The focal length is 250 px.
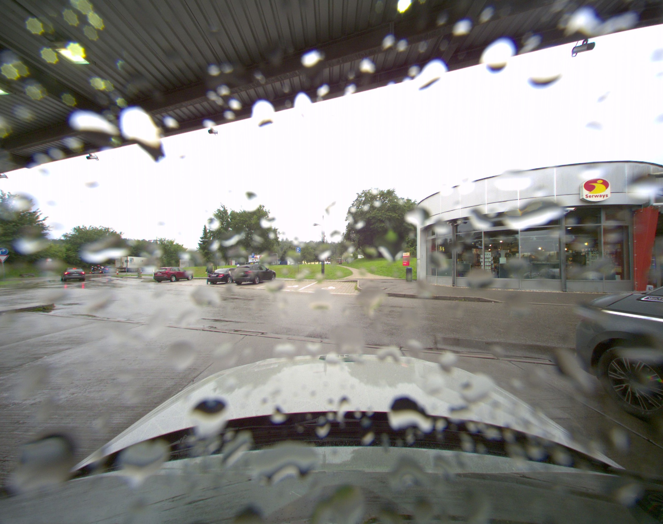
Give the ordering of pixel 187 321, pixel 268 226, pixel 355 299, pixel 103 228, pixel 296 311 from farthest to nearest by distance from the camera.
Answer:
1. pixel 103 228
2. pixel 268 226
3. pixel 355 299
4. pixel 296 311
5. pixel 187 321

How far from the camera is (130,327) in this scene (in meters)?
6.01

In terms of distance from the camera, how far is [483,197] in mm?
12316

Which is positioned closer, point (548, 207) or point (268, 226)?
point (548, 207)

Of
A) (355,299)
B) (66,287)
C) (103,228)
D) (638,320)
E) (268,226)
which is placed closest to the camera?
(638,320)

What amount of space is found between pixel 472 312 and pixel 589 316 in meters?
4.78

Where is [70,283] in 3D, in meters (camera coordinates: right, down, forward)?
(-32.46, 2.81, 30.31)

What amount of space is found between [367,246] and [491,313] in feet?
127

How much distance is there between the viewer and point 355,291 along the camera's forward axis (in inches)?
523

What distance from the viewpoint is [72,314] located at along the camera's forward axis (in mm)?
7936

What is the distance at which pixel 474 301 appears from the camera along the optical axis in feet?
30.5

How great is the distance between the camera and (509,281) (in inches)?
466

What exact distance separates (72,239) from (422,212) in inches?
2839

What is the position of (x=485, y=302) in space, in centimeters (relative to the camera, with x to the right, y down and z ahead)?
(551, 151, 916)

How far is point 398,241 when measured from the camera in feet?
131

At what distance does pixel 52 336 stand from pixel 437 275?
622 inches

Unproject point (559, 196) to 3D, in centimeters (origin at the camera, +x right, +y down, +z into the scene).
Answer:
(962, -273, 1068)

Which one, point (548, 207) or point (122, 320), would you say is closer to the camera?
point (122, 320)

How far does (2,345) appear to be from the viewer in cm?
477

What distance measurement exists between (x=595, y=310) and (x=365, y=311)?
5.38m

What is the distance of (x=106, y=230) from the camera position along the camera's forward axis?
2365 inches

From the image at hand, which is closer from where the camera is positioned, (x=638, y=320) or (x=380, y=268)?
(x=638, y=320)

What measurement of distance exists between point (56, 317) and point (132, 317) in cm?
240
